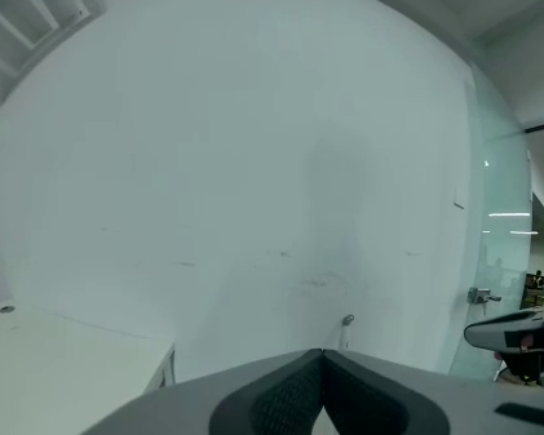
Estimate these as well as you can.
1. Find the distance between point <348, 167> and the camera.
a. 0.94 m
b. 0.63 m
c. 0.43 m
b
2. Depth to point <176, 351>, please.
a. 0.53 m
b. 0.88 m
a
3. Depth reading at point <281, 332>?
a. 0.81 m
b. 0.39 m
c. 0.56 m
c
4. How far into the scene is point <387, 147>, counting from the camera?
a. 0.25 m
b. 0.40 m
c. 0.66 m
c
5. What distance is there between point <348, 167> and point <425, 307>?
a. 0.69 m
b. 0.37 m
a
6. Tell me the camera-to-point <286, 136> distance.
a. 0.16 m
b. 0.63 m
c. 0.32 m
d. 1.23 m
b
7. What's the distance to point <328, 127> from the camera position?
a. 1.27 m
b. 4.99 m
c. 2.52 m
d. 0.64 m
d
